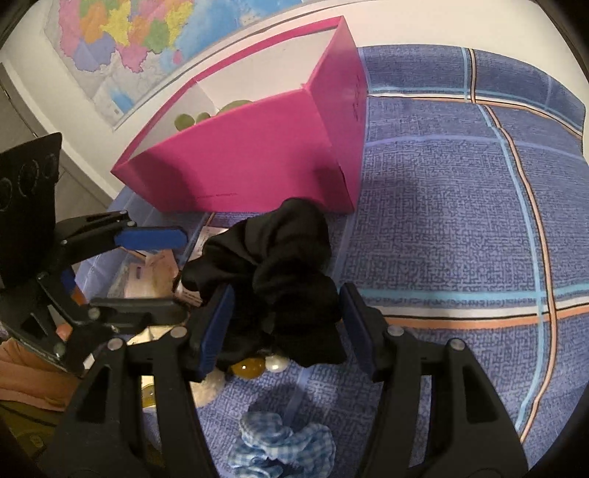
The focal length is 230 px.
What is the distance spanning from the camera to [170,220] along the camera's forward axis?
0.285m

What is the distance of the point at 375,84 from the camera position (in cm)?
26.4

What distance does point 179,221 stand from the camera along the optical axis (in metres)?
0.272

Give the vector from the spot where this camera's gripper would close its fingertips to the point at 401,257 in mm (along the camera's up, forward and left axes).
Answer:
(19, 5, -74)

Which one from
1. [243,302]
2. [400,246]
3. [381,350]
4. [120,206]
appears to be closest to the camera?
[381,350]

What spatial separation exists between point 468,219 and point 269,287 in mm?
144

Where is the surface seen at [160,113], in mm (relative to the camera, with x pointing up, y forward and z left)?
(191, 291, 205)

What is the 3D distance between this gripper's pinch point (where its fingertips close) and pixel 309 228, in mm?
40

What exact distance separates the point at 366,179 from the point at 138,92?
2.016 feet

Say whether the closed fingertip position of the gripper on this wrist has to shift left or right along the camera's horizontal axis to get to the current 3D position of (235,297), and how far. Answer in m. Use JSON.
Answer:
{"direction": "left", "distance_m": 0.029}

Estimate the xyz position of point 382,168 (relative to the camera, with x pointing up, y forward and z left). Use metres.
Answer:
(0.055, 0.181, -0.084)

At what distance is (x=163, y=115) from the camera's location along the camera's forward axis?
296 millimetres

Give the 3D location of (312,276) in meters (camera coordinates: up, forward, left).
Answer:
(-0.024, 0.117, -0.014)

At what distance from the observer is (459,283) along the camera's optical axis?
10.7 centimetres

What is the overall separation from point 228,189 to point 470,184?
0.678 feet

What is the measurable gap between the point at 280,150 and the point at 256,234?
5.3cm

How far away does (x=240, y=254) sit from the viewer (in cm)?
12.7

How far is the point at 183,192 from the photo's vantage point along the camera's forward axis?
0.222 m

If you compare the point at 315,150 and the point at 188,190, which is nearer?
the point at 315,150

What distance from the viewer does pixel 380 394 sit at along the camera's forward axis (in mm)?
94

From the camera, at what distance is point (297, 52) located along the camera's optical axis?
0.254 m

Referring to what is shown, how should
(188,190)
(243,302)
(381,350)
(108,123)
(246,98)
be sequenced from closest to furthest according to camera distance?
(381,350) → (243,302) → (188,190) → (246,98) → (108,123)

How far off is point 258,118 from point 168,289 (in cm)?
16.5

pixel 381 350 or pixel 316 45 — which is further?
pixel 316 45

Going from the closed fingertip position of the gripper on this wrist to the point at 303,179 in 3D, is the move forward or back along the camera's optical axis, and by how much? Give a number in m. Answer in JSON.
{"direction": "forward", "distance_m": 0.023}

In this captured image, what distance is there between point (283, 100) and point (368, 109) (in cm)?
19.5

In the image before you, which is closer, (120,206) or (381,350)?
(381,350)
